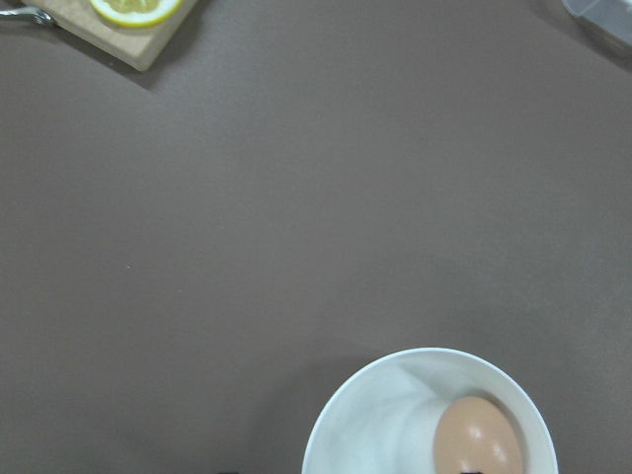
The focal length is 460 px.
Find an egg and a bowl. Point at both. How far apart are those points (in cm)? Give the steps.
Egg: pixel (475, 436), depth ≈ 22.4 cm
Bowl: pixel (376, 427), depth ≈ 25.0 cm
Difference in the image plane ≈ 4.5 cm
Depth difference = 25.0 − 22.4 = 2.6 cm
Total distance = √(difference in the image plane² + depth difference²) = √(4.5² + 2.6²) = 5.2 cm
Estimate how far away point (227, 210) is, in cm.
26.7
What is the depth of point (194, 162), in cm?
27.0
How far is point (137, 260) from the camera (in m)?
0.259
